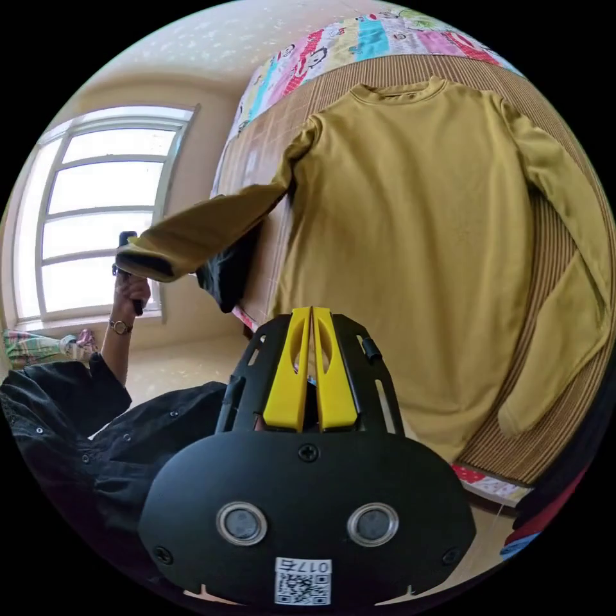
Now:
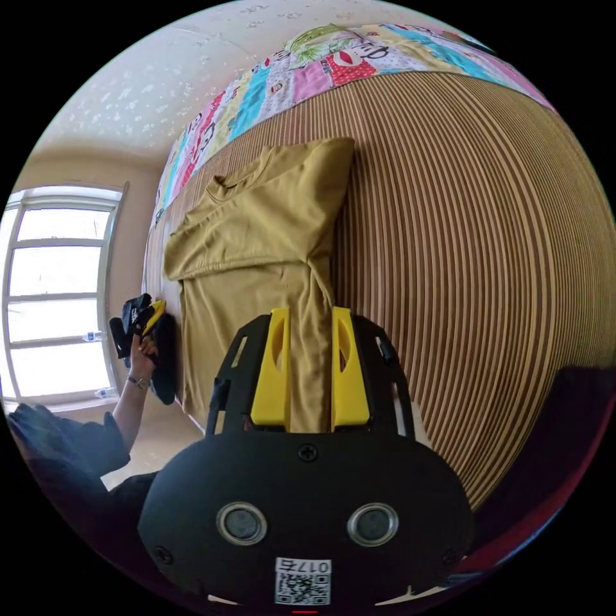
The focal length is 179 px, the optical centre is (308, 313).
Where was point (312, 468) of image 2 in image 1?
on the gripper
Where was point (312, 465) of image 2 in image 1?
on the gripper
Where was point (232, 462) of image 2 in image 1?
on the gripper
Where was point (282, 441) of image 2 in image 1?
on the gripper
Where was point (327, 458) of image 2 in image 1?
on the gripper
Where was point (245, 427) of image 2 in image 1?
on the gripper
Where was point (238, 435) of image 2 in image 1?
on the gripper
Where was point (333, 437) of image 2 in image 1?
on the gripper
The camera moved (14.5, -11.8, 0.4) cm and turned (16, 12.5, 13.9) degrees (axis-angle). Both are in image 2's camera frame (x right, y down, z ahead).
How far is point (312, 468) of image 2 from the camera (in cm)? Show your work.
In image 1: it moves with the camera, so can't triangulate
Depth by eye: about 4.0 cm
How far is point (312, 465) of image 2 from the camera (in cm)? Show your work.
In image 1: it moves with the camera, so can't triangulate
Depth by eye: about 4.1 cm
